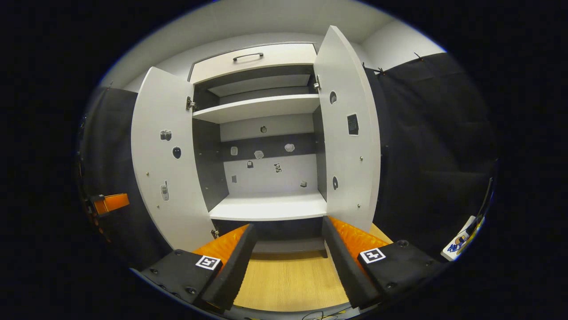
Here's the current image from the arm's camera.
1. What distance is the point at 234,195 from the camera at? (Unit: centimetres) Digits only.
82.8
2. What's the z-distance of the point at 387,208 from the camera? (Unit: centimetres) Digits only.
103.5
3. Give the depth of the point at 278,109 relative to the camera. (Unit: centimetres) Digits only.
59.3
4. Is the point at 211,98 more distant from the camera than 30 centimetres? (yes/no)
yes
